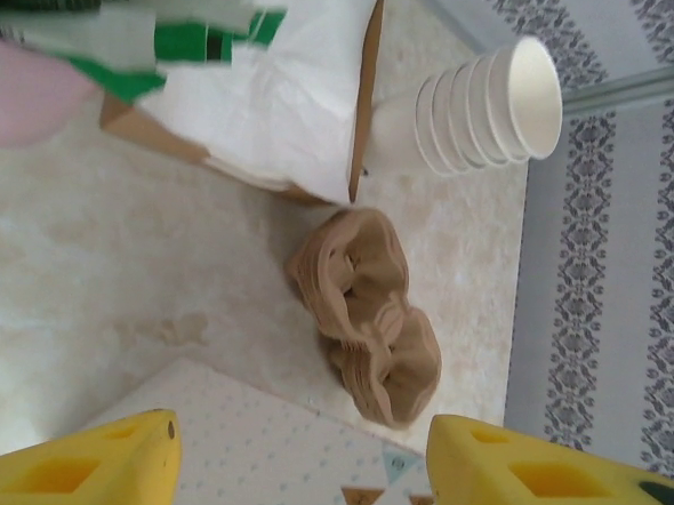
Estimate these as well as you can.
**How far past the fingertips, in the pointing direction, is the brown cardboard cup carrier?
[A] 28 centimeters
[B] 56 centimeters**
A

**How far do the fingertips need to slide left or right to match up with the brown cardboard cup carrier?
[A] 6 centimeters to the right
[B] 6 centimeters to the left**
A

